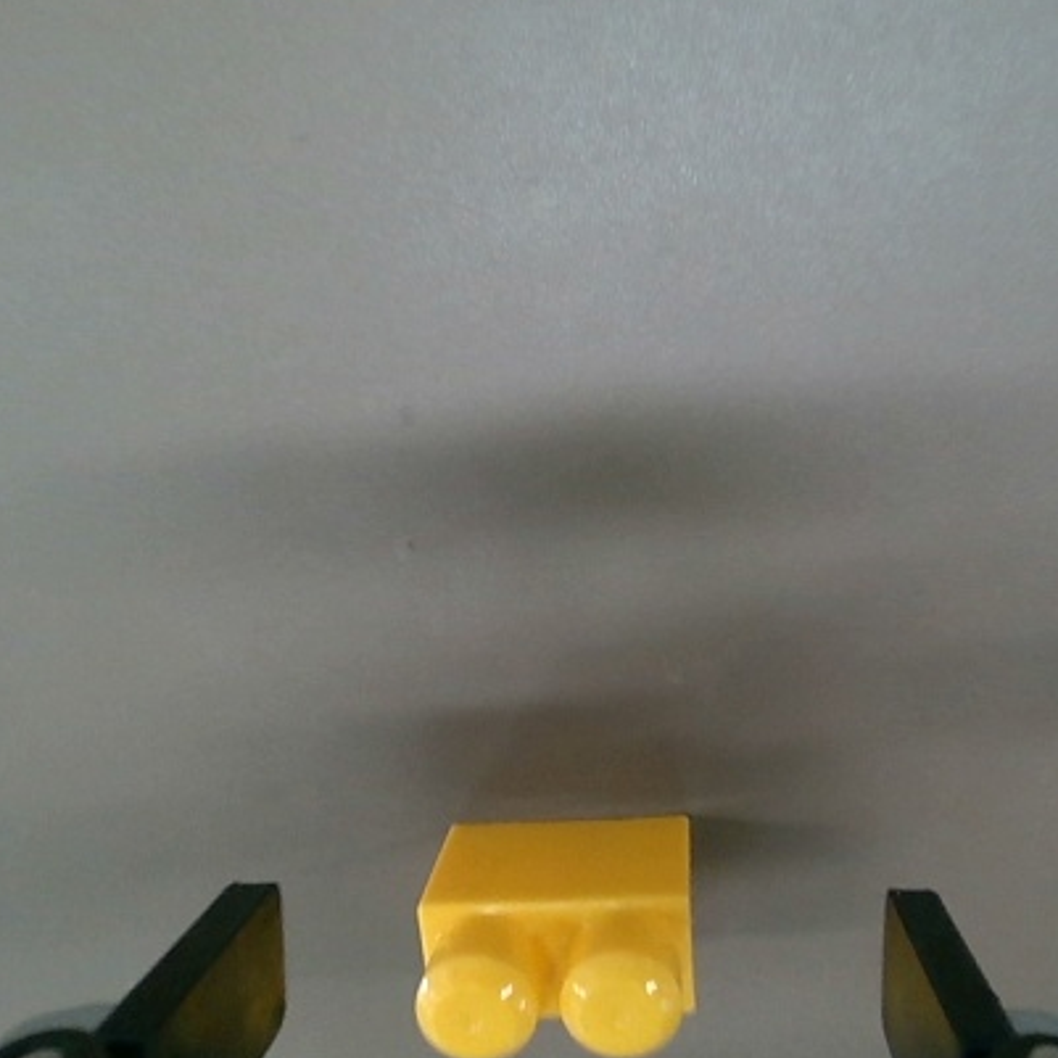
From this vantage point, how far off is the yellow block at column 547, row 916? 23.3 cm.
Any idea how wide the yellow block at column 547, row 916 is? 6.1 cm.
